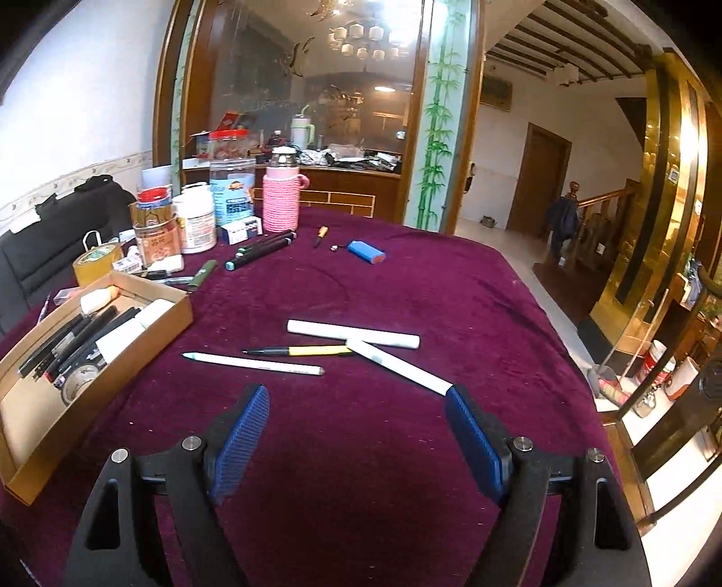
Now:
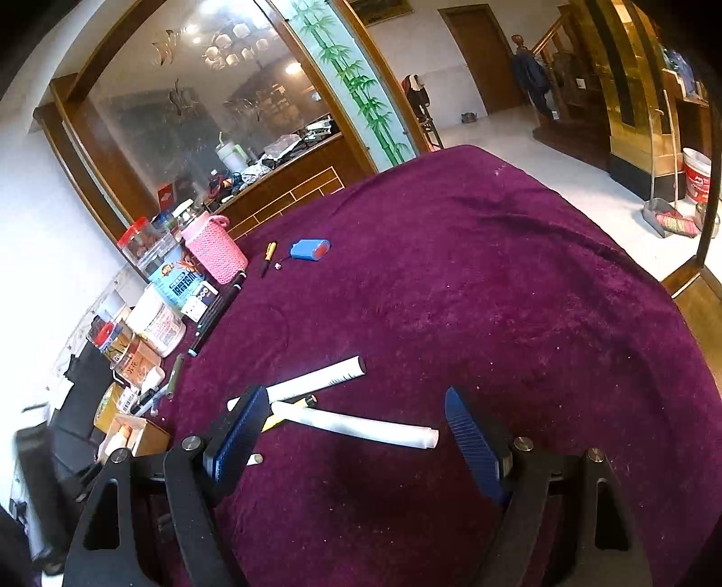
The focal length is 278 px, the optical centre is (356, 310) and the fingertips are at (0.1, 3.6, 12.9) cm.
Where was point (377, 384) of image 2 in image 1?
[424, 358]
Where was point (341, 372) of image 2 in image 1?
[406, 340]
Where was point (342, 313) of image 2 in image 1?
[396, 308]
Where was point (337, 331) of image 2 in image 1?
[392, 317]
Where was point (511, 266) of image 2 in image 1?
[510, 336]
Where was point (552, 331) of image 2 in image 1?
[526, 375]
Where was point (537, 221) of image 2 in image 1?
[533, 322]
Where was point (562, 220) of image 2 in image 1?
[546, 329]
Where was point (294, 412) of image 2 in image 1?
[366, 349]
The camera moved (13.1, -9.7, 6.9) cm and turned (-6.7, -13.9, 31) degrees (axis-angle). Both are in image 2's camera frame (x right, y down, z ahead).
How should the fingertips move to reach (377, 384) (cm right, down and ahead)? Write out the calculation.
In image 1: (424, 358)
Lens distortion: small
Without the rotation = (424, 358) rotated by (6.7, 13.9, -31) degrees = (506, 265)
Parallax in x = 506 − 377 = 129 px
Pixels from centre = 506 − 356 = 150 px
Depth = (focal length × move right − pixels from centre × move ahead) / parallax = (278 × 13.1 − 150 × 6.9) / 129 = (3641.8 − 1035) / 129 = 2606.8 / 129 = 20.2 cm
Right of the camera = (x − centre x) × depth / focal length = (377 − 356) × 20.2 / 278 = 1.5 cm
Down from the camera = (y − centre y) × depth / focal length = (384 − 310) × 20.2 / 278 = 5.4 cm
Offset = (right, down, depth) − fingertips = (1.5, 5.4, 20.2) − (0.1, 3.6, 12.9) = (1.4, 1.8, 7.3) cm
Would closing now pinch that exact spot? no
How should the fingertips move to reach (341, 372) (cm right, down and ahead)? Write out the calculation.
In image 1: (406, 340)
Lens distortion: small
Without the rotation = (406, 340) rotated by (6.7, 13.9, -31) degrees = (477, 259)
Parallax in x = 477 − 341 = 136 px
Pixels from centre = 477 − 356 = 121 px
Depth = (focal length × move right − pixels from centre × move ahead) / parallax = (278 × 13.1 − 121 × 6.9) / 136 = (3641.8 − 834.9) / 136 = 2806.9 / 136 = 20.6 cm
Right of the camera = (x − centre x) × depth / focal length = (341 − 356) × 20.6 / 278 = -1.1 cm
Down from the camera = (y − centre y) × depth / focal length = (372 − 310) × 20.6 / 278 = 4.6 cm
Offset = (right, down, depth) − fingertips = (-1.1, 4.6, 20.6) − (0.1, 3.6, 12.9) = (-1.2, 1.0, 7.7) cm
Would closing now pinch that exact spot? no
